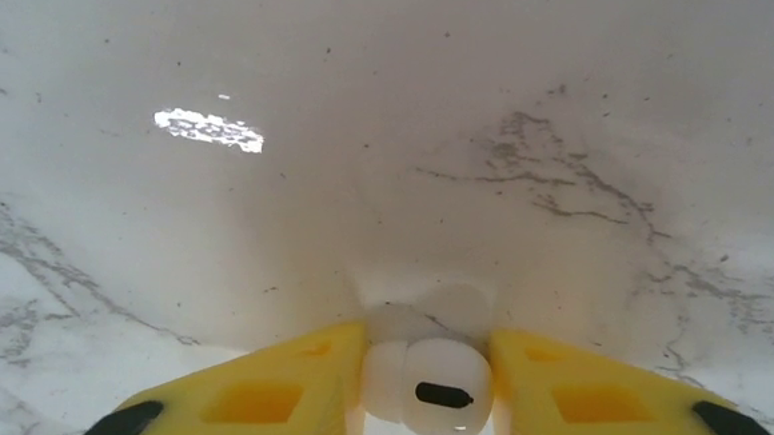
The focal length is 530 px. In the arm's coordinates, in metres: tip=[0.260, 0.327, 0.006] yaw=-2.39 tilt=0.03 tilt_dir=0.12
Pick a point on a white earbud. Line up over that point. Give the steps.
White earbud: at (430, 390)
Spot straight below the gripper: (429, 346)
Gap right in the image ~ 0.001 m
Gap up in the image ~ 0.004 m
Image right, in the arm's axes = (cos(yaw), sin(yaw)) = (cos(-2.39), sin(-2.39)) = (-0.731, -0.683)
Image up, in the arm's axes = (-sin(yaw), cos(yaw)) = (0.683, -0.731)
Move = gap right * image right + gap up * image up = 0.001 * (-0.731, -0.683) + 0.004 * (0.683, -0.731) = (0.002, -0.004) m
Goal = tip + move = (0.260, 0.327) + (0.002, -0.004) = (0.262, 0.323) m
Length of the move = sqrt(0.002**2 + (-0.004)**2) = 0.004 m
Lined up before the move (within 0.02 m)? 0.004 < 0.02, so yes
